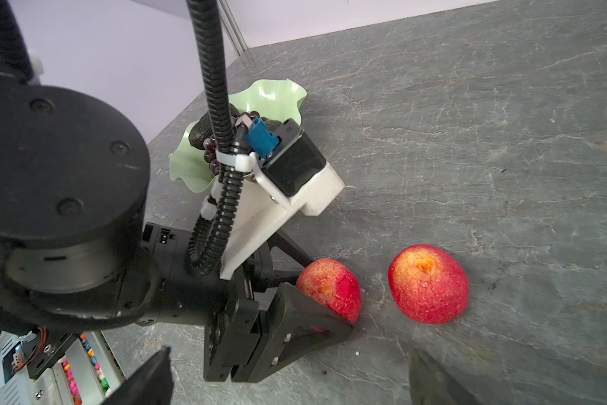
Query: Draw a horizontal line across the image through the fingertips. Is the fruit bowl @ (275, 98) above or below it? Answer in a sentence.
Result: The fruit bowl @ (275, 98) appears above the fingertips in the image.
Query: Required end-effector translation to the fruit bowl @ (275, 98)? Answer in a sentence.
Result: Head 1.6 centimetres left, 4.0 centimetres up and 41.9 centimetres forward.
